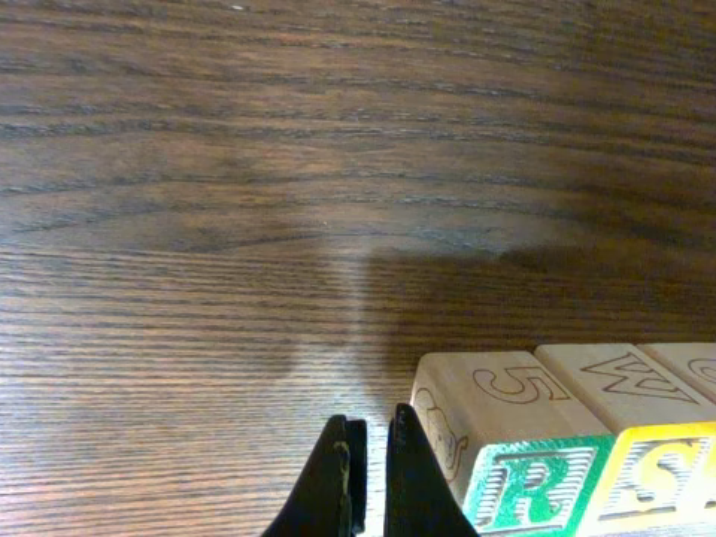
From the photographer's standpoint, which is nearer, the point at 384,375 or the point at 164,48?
the point at 164,48

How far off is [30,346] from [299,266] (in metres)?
0.053

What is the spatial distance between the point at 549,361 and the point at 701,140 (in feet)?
0.199

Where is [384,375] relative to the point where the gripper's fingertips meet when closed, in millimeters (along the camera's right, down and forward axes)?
(7, -9, 18)

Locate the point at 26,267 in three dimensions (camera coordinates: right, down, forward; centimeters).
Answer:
(-5.9, 0.0, 8.6)

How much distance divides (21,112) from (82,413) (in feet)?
0.195

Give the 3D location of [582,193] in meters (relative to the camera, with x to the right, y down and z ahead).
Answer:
(0.050, -0.017, 0.107)

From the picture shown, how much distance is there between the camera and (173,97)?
0.081 m

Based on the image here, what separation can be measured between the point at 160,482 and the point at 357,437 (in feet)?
0.162

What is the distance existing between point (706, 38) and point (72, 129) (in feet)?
0.405

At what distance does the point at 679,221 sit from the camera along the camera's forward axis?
0.380ft

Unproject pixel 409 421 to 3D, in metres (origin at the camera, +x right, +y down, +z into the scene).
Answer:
(0.009, 0.028, 0.087)

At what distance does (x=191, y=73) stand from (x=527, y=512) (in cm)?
10.4

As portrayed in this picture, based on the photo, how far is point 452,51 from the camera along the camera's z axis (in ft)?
0.291

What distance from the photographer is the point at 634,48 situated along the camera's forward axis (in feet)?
0.317

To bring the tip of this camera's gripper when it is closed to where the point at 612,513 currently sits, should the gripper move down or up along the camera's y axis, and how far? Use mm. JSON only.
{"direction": "down", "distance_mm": 19}

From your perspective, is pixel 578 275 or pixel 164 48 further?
pixel 578 275

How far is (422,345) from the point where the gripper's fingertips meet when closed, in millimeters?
29

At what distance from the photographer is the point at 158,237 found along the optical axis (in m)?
0.089

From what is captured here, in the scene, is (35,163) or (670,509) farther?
(670,509)

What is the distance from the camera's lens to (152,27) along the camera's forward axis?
77 millimetres

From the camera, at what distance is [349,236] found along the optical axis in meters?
0.098

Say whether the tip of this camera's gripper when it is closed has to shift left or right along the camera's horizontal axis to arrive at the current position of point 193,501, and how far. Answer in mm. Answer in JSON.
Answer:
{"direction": "left", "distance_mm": 39}

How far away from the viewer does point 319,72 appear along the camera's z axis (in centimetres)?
8.5

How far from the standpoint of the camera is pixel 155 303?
0.308 ft
